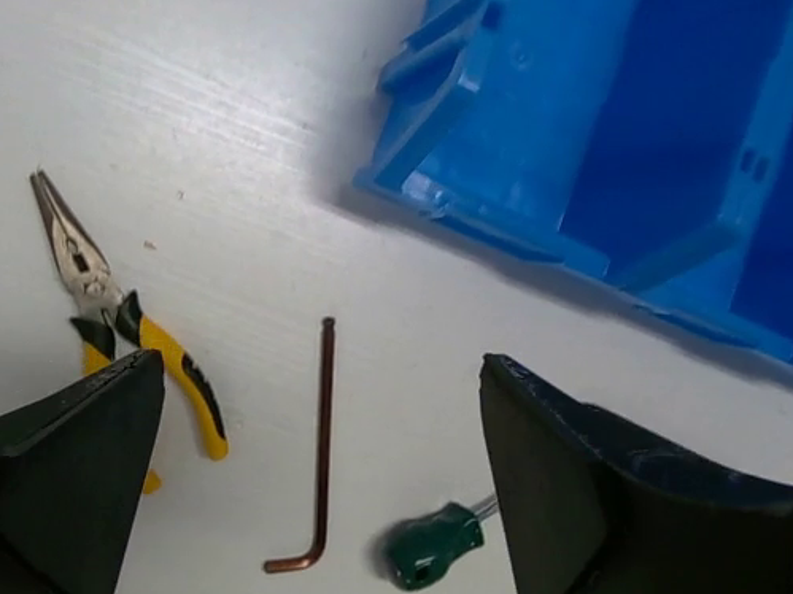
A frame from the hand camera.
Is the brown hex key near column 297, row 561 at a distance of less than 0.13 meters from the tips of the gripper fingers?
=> No
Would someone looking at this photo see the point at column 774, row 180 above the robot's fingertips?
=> Yes
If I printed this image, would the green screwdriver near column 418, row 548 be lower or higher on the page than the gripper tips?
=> Lower
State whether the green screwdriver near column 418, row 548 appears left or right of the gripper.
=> right
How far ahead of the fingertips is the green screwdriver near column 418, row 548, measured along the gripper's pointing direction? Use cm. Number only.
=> 3.0
